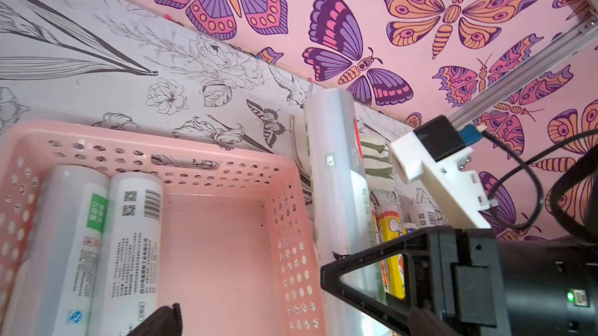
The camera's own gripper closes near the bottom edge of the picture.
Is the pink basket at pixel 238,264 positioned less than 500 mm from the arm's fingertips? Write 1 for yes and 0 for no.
1

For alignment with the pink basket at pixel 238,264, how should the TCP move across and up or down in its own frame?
left 70 mm; down 127 mm

